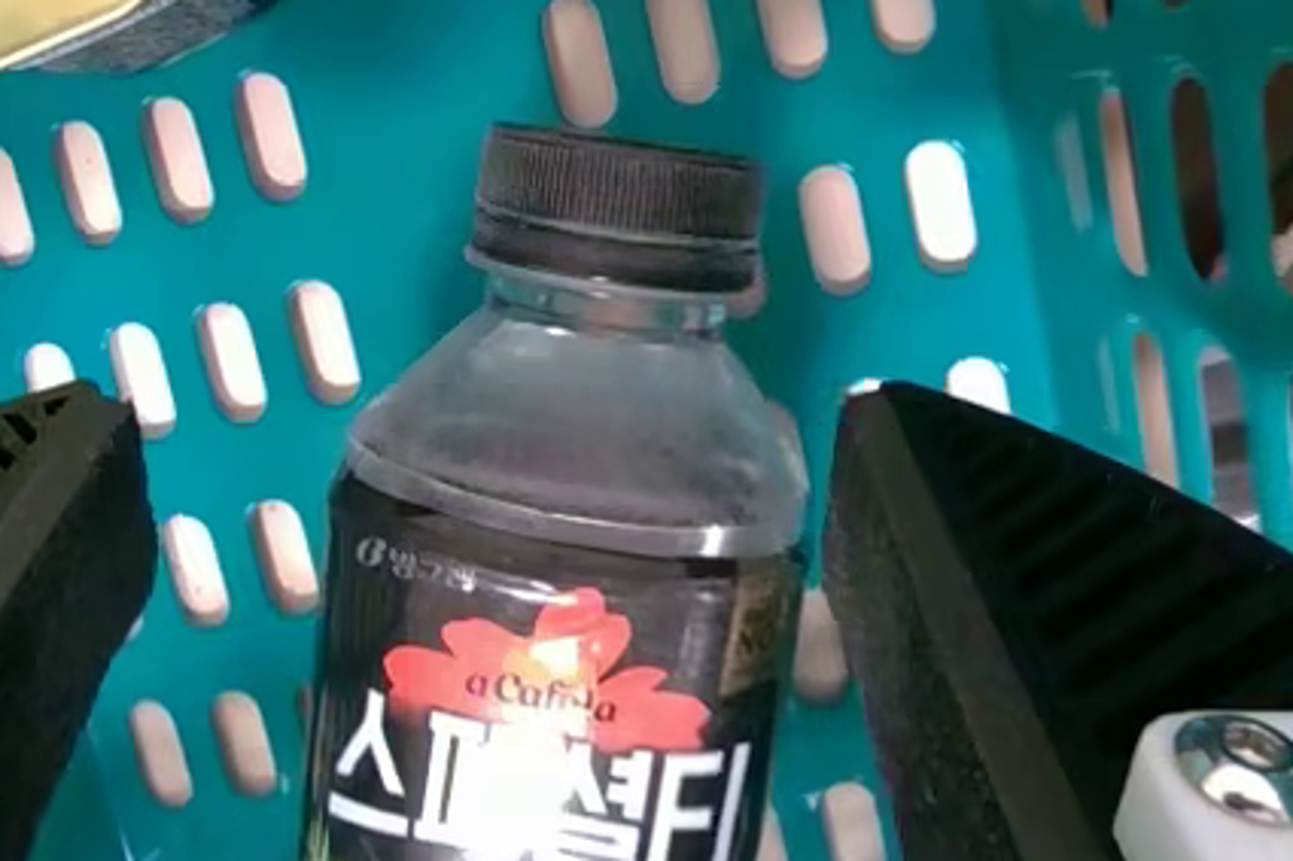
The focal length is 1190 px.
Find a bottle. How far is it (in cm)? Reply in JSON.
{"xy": [546, 771], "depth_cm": 14.5}
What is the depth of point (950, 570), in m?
0.090
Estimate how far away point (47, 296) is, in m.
0.218
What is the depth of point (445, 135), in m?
0.206
